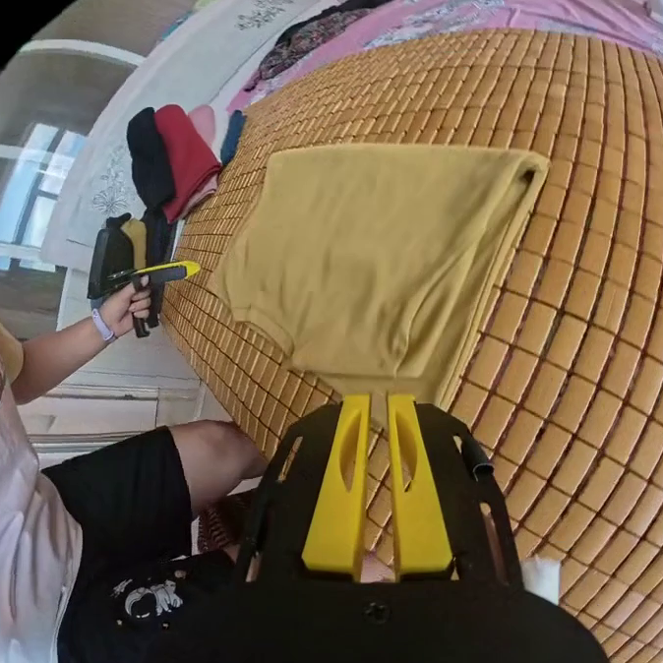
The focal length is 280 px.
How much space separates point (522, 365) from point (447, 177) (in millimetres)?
229

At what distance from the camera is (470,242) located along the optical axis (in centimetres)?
23.7

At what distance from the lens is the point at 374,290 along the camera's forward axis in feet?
0.99

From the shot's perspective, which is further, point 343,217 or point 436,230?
point 343,217

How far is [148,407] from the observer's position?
248.1cm

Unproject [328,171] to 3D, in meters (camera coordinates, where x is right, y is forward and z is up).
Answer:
(-0.014, 0.429, 0.264)

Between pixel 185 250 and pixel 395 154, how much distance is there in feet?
2.37

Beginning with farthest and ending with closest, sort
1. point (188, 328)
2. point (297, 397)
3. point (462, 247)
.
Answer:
point (188, 328) > point (297, 397) > point (462, 247)

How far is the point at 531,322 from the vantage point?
0.613 ft

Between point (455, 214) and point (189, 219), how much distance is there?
3.060ft

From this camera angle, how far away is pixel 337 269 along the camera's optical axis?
34.9 cm

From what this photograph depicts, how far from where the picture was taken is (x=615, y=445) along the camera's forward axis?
0.12m

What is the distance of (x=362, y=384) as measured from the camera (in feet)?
0.92

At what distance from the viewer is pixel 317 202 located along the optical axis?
42.0 centimetres

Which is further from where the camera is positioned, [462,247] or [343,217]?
[343,217]

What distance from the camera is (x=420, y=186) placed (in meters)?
0.30

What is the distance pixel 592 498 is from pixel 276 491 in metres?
0.23

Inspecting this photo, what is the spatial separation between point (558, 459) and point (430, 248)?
230mm

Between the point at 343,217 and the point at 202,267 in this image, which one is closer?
the point at 343,217

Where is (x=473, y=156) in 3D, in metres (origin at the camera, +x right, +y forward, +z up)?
(0.151, 0.267, 0.213)

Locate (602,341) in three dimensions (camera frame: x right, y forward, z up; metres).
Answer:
(0.204, 0.145, 0.005)

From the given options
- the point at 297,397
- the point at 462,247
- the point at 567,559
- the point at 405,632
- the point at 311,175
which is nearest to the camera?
the point at 405,632

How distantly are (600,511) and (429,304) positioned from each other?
234 millimetres
